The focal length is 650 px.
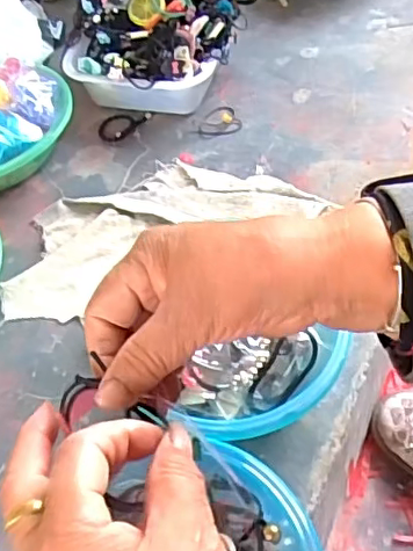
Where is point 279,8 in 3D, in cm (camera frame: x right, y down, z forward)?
(12.4, -45.5, 106.3)

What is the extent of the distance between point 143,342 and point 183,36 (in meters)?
0.65

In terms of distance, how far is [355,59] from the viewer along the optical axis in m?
0.93

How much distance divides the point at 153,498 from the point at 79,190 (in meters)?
0.64

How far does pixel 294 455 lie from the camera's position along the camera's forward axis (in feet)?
1.99

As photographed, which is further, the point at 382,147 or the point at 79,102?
the point at 79,102

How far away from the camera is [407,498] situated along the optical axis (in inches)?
29.21

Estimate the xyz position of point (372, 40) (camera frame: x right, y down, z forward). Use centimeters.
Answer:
(25.6, -36.2, 95.8)

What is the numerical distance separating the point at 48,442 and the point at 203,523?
0.269 ft

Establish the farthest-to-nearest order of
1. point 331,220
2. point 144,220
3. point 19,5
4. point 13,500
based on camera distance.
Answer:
point 19,5, point 144,220, point 331,220, point 13,500

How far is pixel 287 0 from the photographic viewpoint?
1.06 m

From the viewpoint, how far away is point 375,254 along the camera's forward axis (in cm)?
27.3

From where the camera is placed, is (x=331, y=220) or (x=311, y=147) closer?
(x=331, y=220)

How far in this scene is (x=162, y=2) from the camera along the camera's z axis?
2.790 ft

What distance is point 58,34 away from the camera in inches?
40.14

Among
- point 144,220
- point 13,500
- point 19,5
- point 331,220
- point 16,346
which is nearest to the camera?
point 13,500

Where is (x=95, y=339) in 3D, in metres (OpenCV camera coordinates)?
(-0.049, 0.028, 0.296)

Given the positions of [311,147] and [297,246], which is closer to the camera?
[297,246]

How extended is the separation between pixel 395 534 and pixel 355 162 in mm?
423

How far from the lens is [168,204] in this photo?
0.78 m

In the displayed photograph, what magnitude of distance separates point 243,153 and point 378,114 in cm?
19.5

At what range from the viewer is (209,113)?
2.941ft

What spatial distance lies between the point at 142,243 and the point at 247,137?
1.933 ft
